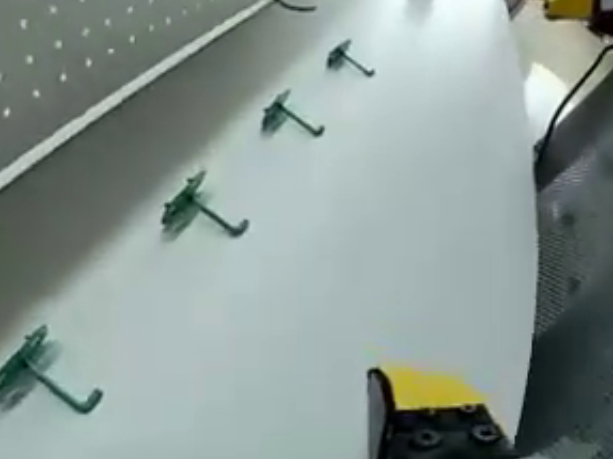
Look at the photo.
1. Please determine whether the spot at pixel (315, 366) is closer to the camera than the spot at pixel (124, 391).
no
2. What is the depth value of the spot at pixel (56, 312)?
about 205 mm
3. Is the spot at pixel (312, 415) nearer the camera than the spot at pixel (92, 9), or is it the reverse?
the spot at pixel (312, 415)
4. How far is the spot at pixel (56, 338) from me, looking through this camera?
about 196 mm
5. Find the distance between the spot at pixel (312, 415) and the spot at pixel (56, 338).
about 132 mm
